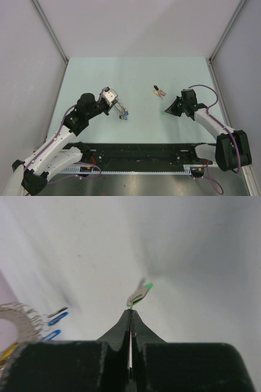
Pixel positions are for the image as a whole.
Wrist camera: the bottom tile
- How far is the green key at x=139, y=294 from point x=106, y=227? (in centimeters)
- Approximately 9.9 centimeters.
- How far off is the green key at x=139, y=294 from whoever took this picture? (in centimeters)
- Roughly 22.5 centimeters.
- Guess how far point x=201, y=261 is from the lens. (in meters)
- About 0.156 meters from the camera.
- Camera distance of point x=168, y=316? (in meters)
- Looks like 0.214 meters.
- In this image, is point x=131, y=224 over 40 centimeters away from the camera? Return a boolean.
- False
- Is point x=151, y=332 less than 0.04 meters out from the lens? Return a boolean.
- False
